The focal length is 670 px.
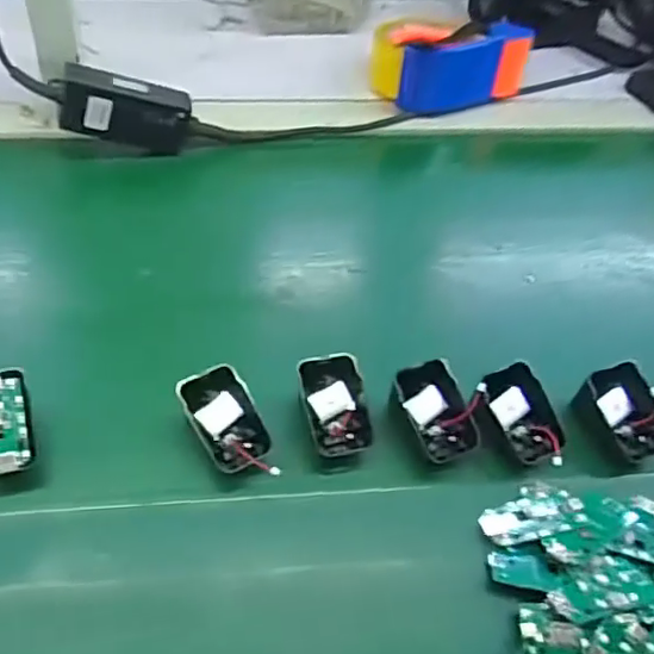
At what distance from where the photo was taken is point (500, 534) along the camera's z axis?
0.430 metres

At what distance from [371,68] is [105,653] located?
25.62 inches

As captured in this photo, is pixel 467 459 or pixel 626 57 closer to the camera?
pixel 467 459

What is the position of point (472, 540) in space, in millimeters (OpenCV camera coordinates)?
(94, 141, 438)

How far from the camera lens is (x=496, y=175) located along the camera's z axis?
902 millimetres

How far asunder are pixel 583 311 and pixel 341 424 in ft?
1.224

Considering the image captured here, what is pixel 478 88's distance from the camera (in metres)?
0.756

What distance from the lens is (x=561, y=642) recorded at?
376 millimetres

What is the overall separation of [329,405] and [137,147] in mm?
350

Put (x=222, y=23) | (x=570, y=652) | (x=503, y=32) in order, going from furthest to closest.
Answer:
(x=222, y=23) > (x=503, y=32) > (x=570, y=652)

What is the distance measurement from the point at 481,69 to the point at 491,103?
0.051 m

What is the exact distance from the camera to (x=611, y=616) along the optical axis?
1.286ft

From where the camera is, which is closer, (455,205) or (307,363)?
(307,363)

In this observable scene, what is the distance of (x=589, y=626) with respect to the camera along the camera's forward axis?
0.389m

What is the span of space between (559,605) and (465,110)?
1.802 feet

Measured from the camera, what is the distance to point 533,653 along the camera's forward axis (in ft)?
1.252

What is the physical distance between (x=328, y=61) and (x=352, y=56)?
1.09 inches

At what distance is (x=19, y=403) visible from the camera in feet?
1.381

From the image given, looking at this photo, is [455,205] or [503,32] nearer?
[503,32]

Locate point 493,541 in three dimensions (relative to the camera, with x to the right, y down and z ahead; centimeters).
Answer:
(10.5, 13.8, 42.9)

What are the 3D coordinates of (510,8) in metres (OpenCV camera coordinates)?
(0.231, -0.406, 0.961)

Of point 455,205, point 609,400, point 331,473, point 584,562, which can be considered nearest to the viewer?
point 584,562

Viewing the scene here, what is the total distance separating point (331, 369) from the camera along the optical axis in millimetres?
470
